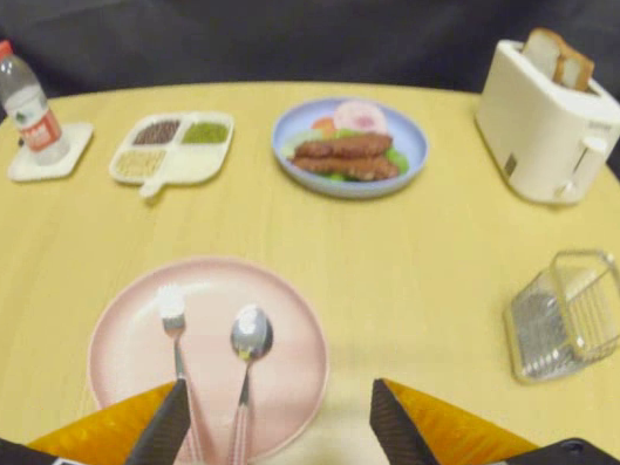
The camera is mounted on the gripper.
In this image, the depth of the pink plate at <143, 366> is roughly 28cm.
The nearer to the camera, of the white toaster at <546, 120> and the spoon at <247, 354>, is the spoon.
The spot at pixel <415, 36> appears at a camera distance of 62cm.
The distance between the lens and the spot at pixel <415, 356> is 30cm.
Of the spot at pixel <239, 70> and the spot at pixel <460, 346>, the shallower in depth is the spot at pixel <460, 346>.
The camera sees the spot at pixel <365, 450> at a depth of 24cm.
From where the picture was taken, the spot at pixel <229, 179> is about 46cm away.
